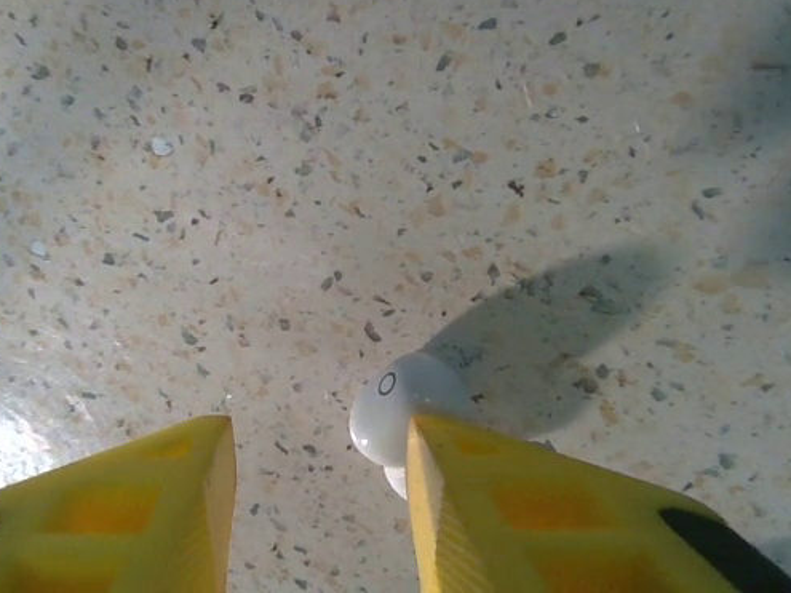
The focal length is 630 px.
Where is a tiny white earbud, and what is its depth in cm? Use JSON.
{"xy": [416, 384], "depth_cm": 10.0}
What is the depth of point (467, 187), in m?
0.099
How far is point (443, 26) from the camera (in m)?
0.094
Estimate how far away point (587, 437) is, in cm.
10.2
